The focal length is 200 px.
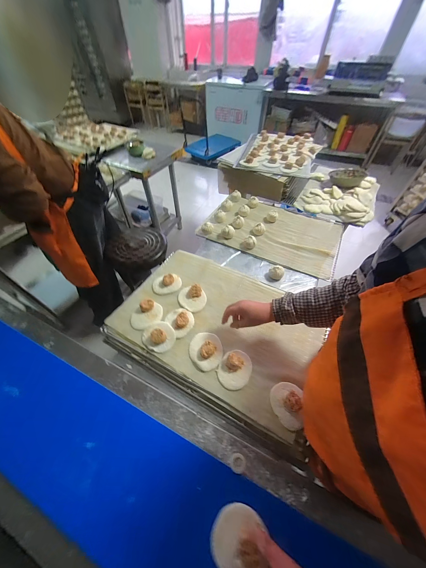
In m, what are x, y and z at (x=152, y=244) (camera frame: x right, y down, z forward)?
(-0.327, -0.212, 1.074)

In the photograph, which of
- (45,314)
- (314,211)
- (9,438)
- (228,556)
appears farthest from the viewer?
(45,314)

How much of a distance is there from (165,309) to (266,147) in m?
1.22

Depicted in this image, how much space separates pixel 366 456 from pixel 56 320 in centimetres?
168.6

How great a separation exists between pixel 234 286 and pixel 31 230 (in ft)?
2.68

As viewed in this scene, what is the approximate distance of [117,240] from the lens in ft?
3.57

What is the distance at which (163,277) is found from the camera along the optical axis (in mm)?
689

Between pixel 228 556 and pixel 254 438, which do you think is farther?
pixel 254 438

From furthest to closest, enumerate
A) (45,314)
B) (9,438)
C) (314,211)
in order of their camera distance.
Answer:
1. (45,314)
2. (314,211)
3. (9,438)

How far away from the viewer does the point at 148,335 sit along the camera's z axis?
1.876 feet

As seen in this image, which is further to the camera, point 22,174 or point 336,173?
point 336,173

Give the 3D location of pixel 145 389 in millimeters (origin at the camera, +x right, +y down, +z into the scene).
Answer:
(-167, 260, 493)

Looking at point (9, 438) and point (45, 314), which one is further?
point (45, 314)

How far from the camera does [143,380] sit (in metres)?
0.53

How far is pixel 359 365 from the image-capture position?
0.23 m

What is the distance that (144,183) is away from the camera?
1.46 metres

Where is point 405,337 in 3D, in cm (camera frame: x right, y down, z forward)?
(19.0, 5.3, 19.6)

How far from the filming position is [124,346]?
1.909 ft

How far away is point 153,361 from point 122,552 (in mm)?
326

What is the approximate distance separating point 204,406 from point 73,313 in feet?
4.48

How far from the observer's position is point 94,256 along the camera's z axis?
0.99 metres

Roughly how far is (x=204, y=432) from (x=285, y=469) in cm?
17.7

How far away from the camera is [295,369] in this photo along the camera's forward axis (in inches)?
20.81
